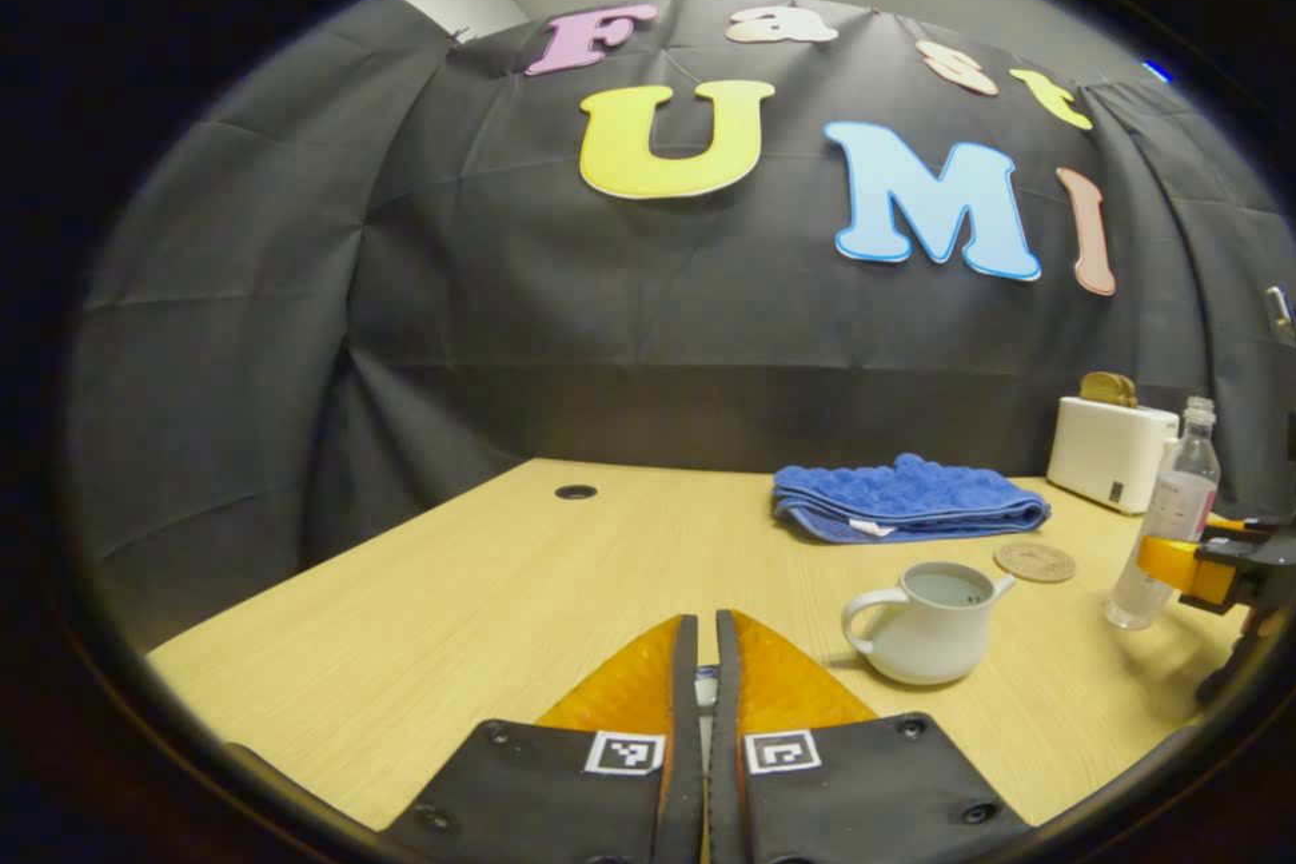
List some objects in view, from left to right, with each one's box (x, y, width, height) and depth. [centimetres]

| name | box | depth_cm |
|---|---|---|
| yellow letter U | [579, 80, 195, 119] | 57.1 |
| blue towel | [774, 453, 276, 91] | 46.2 |
| blue letter M | [824, 122, 216, 158] | 55.5 |
| white ceramic cup | [842, 562, 174, 123] | 18.8 |
| round wooden coaster | [994, 542, 82, 42] | 32.6 |

